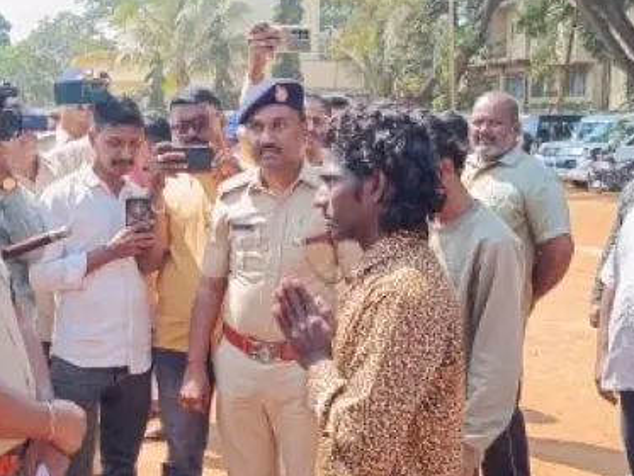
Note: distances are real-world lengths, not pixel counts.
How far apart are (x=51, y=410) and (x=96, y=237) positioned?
6.18ft

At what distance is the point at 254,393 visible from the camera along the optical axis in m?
3.86

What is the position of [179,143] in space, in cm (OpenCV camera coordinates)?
(-66, -45, 509)

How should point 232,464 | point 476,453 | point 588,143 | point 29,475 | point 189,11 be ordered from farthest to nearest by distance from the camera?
point 189,11, point 588,143, point 232,464, point 476,453, point 29,475

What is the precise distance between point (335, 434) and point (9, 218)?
1954 millimetres

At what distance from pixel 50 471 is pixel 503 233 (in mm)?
1782

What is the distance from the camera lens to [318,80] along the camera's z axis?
172 feet

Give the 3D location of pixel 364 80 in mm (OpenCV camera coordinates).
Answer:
(1942, -6500, 44687)

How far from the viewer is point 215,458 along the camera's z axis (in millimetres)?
5945

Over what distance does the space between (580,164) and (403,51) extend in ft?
49.5

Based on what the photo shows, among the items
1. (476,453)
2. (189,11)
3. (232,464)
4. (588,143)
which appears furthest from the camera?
(189,11)

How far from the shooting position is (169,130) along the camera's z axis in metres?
6.02

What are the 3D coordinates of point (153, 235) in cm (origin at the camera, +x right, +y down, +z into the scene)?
(-63, -1, 411)

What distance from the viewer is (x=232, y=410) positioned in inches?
155

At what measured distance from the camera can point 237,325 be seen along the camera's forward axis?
3915 millimetres

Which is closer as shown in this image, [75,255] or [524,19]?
[75,255]

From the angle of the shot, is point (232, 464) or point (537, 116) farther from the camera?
point (537, 116)

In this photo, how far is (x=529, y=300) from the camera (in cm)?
490

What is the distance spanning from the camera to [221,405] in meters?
3.97

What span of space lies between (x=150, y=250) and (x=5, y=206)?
605 millimetres

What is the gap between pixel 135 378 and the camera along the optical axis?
4.24 m

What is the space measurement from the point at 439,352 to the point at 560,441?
4.11 m

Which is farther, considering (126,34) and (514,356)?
(126,34)
